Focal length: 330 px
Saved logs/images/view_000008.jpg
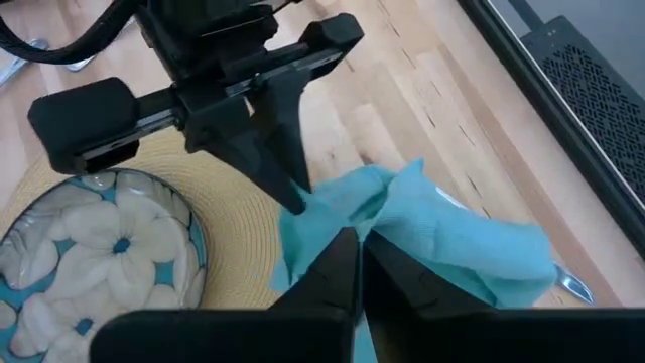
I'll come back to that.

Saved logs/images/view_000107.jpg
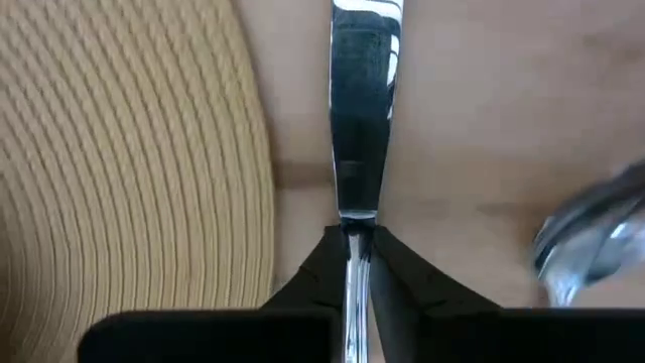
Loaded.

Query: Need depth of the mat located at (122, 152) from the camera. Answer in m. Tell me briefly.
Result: Looking through the camera, the mat located at (122, 152) is about 0.100m away.
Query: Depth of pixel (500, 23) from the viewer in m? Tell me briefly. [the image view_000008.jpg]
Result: From where the picture was taken, pixel (500, 23) is about 0.422m away.
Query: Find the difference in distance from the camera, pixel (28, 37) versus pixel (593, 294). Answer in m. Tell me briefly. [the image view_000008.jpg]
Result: How much farther pixel (28, 37) is than pixel (593, 294) from the camera: 0.067m.
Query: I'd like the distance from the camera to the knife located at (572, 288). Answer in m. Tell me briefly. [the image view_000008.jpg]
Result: From where the picture was taken, the knife located at (572, 288) is about 0.351m away.
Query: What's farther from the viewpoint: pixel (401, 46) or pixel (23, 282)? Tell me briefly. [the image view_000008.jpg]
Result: Measured from the camera, the farther of pixel (401, 46) and pixel (23, 282) is pixel (401, 46).
